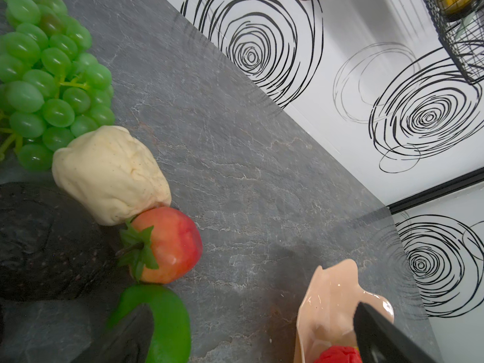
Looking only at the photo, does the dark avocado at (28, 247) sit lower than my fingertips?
no
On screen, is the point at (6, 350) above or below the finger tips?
below
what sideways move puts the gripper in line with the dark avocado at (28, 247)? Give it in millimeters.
117 mm left
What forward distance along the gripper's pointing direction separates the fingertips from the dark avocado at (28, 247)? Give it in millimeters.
29 mm
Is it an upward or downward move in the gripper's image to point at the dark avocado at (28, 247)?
up
